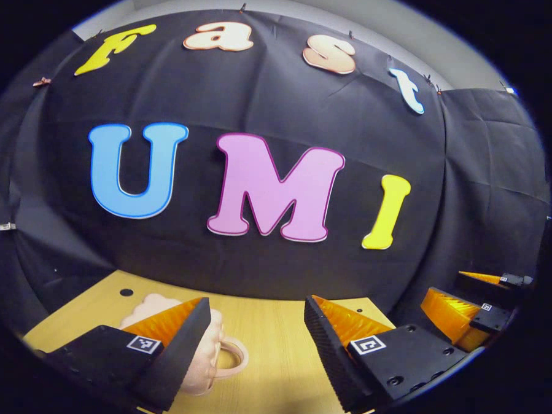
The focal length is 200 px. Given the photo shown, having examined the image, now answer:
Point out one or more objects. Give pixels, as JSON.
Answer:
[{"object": "wooden table", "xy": [272, 360]}, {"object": "small pink suitcase", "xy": [201, 365]}]

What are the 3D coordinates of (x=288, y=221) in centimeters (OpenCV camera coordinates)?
(4.0, 5.0, 59.3)

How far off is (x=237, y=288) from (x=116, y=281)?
0.527 meters

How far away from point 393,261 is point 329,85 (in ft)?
2.695

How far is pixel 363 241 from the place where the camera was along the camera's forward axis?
64.8cm

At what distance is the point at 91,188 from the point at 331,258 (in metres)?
0.871

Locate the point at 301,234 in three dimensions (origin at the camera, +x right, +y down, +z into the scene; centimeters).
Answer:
(8.2, 9.9, 60.7)

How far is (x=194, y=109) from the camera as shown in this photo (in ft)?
1.464

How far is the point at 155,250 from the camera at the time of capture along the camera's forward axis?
552mm

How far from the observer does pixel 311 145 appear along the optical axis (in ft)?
1.768

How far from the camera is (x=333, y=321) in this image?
9.3 centimetres

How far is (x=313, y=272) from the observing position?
26.03 inches

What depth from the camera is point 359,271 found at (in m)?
0.703

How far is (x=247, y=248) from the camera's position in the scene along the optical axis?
60.3 centimetres

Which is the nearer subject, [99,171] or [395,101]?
[99,171]

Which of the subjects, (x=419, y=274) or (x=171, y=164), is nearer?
(x=171, y=164)

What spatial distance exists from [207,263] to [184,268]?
0.092m

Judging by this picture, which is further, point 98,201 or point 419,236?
point 419,236
